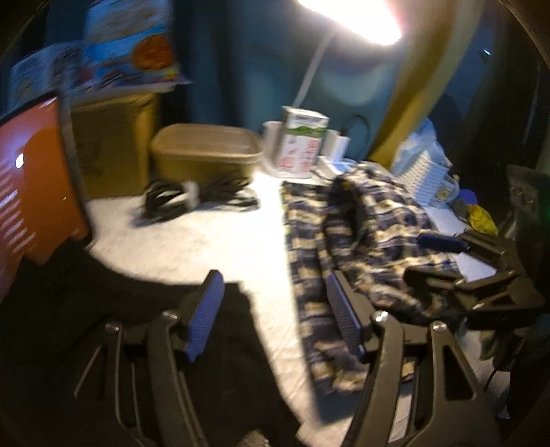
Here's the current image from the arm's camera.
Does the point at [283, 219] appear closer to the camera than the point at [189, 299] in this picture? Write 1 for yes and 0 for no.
0

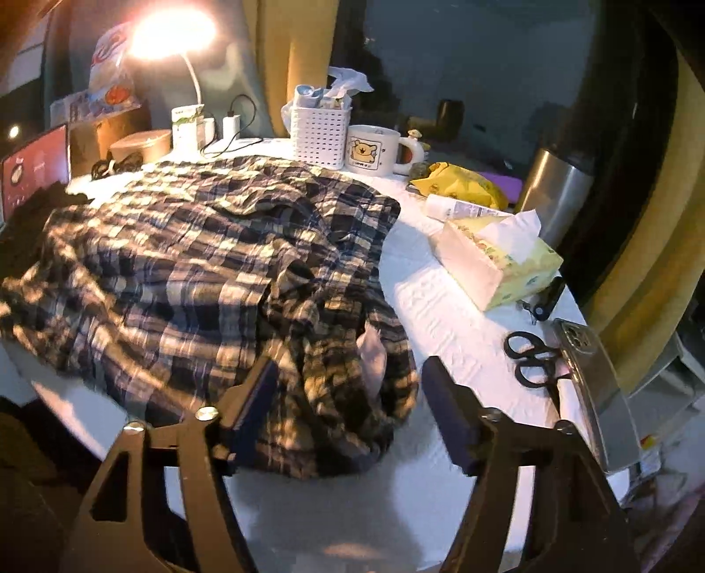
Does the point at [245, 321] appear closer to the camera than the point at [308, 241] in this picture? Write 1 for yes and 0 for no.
1

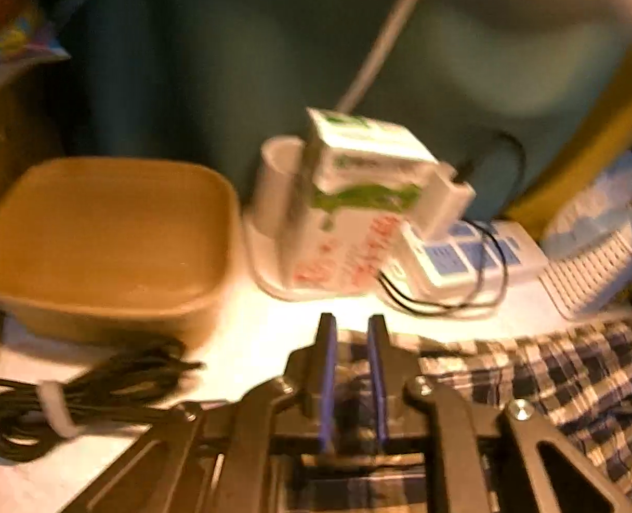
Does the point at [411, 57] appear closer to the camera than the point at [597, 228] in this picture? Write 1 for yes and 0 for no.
1

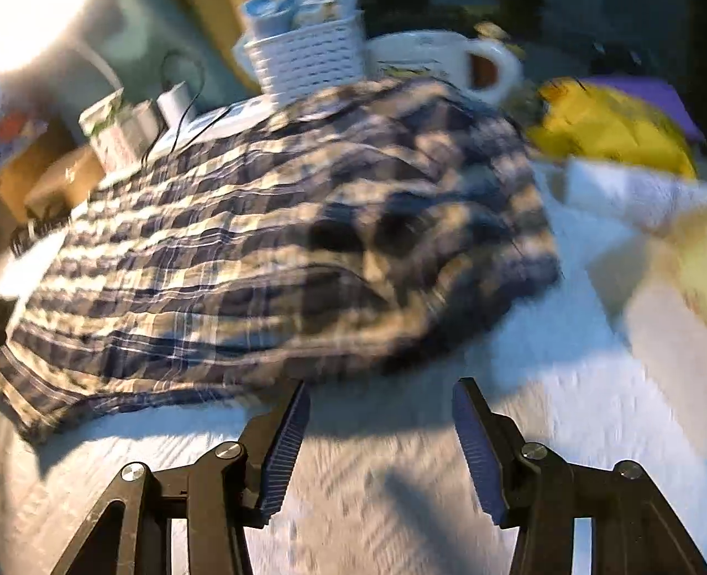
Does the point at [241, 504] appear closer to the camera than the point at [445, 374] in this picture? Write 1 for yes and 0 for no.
1

